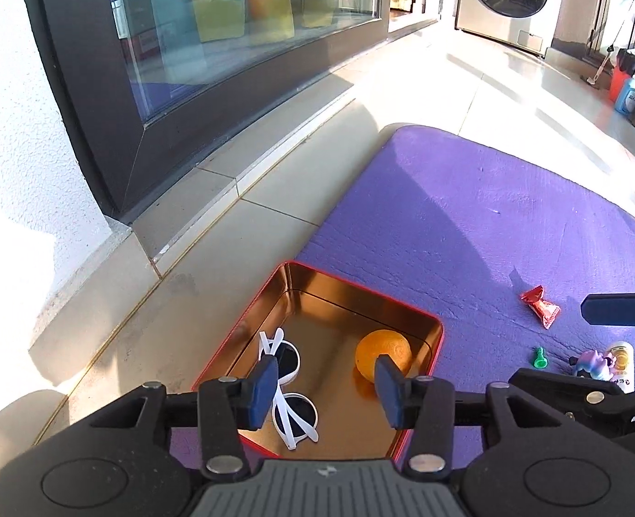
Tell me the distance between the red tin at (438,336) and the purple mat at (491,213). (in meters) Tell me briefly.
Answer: It comes to 0.299 m.
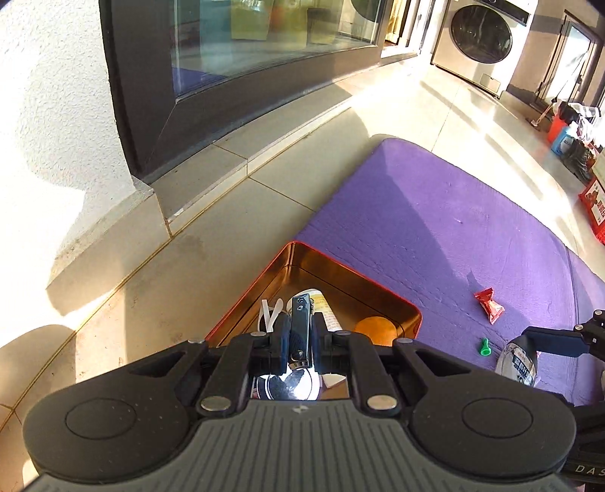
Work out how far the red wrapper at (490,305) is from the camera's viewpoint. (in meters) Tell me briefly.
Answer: I'd estimate 0.367 m.
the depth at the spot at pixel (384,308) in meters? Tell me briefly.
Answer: It's roughly 0.341 m from the lens.
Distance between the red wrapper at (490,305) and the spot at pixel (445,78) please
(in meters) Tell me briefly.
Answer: ~1.824 m
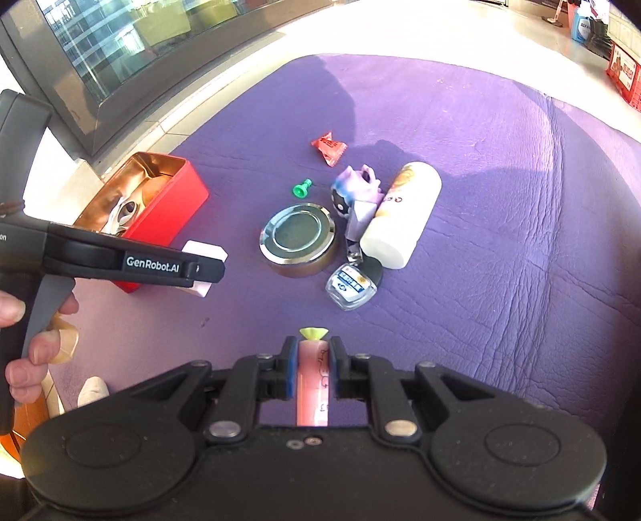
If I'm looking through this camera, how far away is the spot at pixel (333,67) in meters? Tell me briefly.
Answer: Depth: 0.548 m.
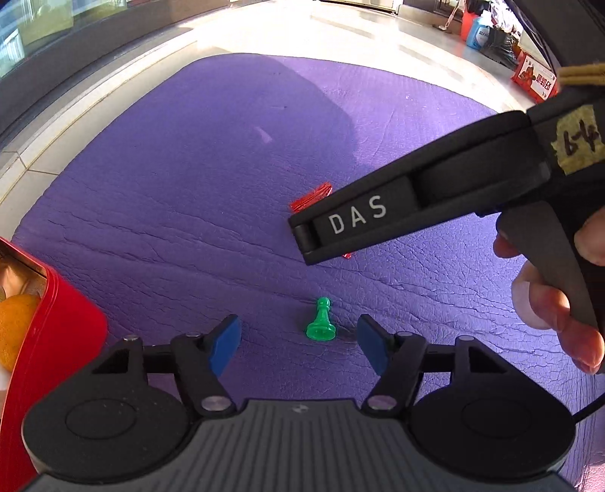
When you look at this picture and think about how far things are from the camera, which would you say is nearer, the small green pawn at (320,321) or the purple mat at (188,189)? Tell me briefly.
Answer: The small green pawn is closer.
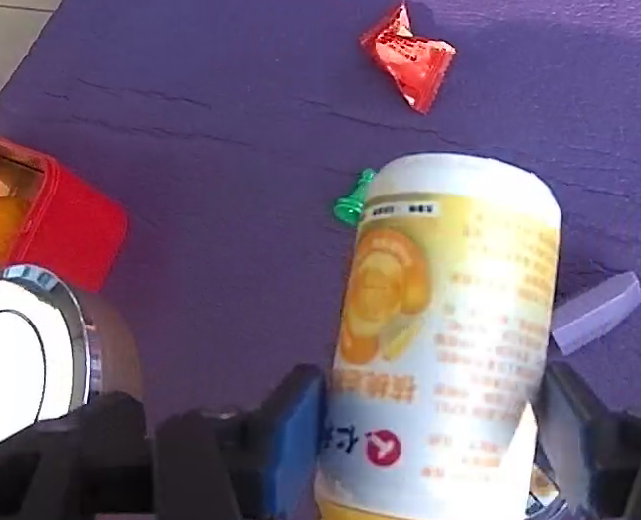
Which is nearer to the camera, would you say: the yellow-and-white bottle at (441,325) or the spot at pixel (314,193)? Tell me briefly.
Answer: the yellow-and-white bottle at (441,325)
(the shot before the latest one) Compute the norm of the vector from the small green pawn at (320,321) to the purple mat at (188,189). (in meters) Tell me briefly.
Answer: The distance is about 0.159 m.
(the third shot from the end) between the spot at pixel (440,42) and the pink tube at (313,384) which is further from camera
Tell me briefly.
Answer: The spot at pixel (440,42), I'd say.
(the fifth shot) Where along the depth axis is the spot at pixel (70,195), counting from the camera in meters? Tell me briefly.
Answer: Around 0.362 m.
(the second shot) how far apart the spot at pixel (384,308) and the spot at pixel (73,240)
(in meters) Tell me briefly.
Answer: The distance is about 0.403 m.
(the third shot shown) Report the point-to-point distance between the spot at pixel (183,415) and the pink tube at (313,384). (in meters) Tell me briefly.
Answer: Somewhere around 0.069 m.
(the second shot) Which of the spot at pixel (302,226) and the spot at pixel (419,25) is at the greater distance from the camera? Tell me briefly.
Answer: The spot at pixel (419,25), by depth.
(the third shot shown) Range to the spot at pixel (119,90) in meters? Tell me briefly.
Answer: The depth is 0.521 m.
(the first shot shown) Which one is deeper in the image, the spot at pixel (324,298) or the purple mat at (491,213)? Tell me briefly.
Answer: Probably the purple mat at (491,213).
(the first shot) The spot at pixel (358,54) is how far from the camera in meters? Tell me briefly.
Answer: It's about 0.965 m away.
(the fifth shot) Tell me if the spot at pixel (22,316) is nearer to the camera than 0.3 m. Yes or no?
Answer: yes
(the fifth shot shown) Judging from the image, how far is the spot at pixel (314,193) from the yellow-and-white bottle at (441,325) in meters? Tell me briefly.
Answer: roughly 0.226 m
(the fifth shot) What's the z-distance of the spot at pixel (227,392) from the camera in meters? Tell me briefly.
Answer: The depth is 0.333 m.
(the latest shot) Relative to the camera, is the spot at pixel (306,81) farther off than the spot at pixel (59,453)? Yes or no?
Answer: yes
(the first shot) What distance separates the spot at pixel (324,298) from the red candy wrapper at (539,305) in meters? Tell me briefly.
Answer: It comes to 0.278 m.
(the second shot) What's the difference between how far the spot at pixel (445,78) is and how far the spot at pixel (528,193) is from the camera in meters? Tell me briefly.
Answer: The spot at pixel (445,78) is 0.784 m farther back.
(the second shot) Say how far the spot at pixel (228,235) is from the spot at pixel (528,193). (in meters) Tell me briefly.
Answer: Around 0.911 m.
